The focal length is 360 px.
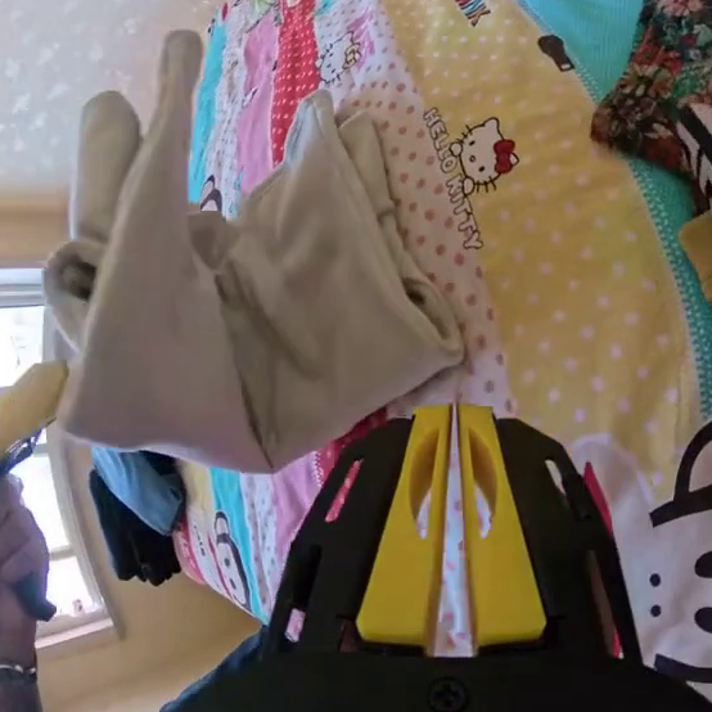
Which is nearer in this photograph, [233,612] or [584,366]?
[584,366]

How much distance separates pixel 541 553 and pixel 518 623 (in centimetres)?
1.6

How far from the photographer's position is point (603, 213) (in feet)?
0.490

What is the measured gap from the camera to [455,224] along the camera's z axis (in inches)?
8.56

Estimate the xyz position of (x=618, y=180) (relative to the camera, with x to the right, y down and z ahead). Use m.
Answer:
(0.127, -0.097, 0.142)

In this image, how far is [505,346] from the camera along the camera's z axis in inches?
7.53

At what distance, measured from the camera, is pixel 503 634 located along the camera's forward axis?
0.152ft

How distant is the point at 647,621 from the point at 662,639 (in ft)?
0.050

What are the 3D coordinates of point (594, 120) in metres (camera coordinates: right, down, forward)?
(0.111, -0.129, 0.138)

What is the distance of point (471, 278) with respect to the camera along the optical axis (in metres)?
0.209

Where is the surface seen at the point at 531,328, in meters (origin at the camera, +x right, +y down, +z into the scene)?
(0.094, -0.017, 0.180)

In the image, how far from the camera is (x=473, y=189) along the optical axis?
0.206m

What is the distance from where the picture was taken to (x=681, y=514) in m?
0.112

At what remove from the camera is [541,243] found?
17.5 cm

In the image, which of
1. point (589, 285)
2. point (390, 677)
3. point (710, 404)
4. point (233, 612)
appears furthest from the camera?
point (233, 612)

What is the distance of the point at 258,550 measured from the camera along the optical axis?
39.6 centimetres

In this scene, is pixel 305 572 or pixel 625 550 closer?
pixel 305 572

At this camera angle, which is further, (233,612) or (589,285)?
(233,612)

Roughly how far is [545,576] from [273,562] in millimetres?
393

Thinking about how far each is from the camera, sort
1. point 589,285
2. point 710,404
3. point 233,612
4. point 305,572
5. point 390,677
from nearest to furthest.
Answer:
1. point 390,677
2. point 305,572
3. point 710,404
4. point 589,285
5. point 233,612

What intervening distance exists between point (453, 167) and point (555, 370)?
148 mm

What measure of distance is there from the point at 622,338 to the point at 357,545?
0.515 ft

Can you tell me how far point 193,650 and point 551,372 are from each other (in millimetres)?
1977
